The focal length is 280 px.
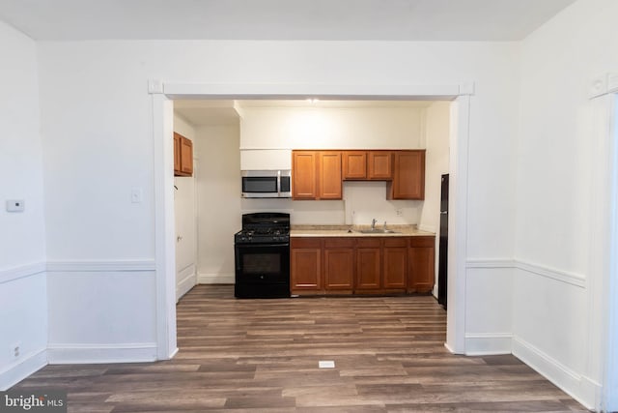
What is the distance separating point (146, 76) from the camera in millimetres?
2277

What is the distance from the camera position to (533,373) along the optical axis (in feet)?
7.02

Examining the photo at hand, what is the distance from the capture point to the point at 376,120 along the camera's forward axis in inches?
167

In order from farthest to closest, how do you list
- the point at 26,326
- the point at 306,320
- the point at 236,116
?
the point at 236,116 → the point at 306,320 → the point at 26,326

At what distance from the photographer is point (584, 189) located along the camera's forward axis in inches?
72.3

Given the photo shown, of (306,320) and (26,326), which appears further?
(306,320)

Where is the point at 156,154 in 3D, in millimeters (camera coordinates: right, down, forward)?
(-1240, -425, 2287)

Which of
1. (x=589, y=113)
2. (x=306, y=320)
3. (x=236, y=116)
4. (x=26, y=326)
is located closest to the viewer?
(x=589, y=113)

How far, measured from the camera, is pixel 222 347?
100 inches

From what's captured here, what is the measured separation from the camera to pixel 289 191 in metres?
4.14

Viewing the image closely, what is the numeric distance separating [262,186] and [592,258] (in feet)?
11.4

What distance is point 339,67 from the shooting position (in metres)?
2.33

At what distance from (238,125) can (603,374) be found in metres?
4.60

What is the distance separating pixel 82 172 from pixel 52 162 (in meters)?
0.25

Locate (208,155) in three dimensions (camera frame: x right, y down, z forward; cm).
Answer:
(-160, -81, 445)

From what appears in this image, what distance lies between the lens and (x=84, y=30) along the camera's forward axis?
2.13 m

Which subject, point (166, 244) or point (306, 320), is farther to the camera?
point (306, 320)

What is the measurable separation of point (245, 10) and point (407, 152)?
302cm

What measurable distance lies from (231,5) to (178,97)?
2.81ft

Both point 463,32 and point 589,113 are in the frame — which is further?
point 463,32

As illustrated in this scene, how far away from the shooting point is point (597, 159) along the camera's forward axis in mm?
1731

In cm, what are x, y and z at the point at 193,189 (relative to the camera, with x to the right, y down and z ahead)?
(-181, -27, 439)

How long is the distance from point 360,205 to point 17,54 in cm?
397
